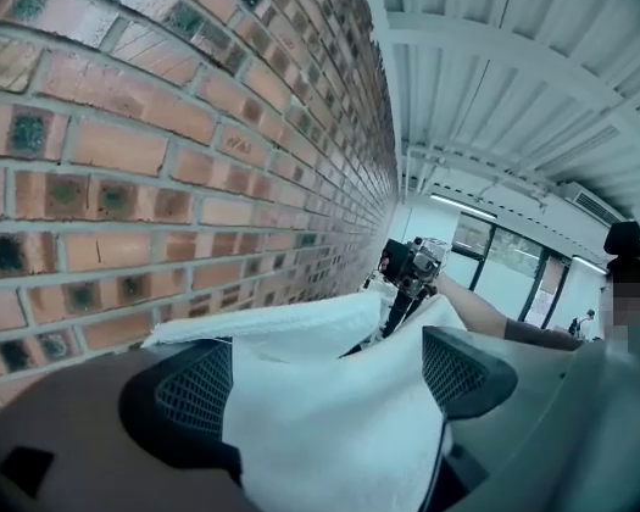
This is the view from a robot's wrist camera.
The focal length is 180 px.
Input: I wonder if pixel column 476, row 105 is further away from the camera than pixel column 483, row 187. Write 1 for yes and 0 for no.
Output: 0
Input: I wonder if pixel column 338, row 83 is further away from the camera than pixel column 466, row 121. Write 1 for yes and 0 for no.
Output: 0
Input: I wonder if pixel column 323, row 98 is further away from the camera than pixel column 232, row 100. Write 1 for yes and 0 for no.
Output: 1
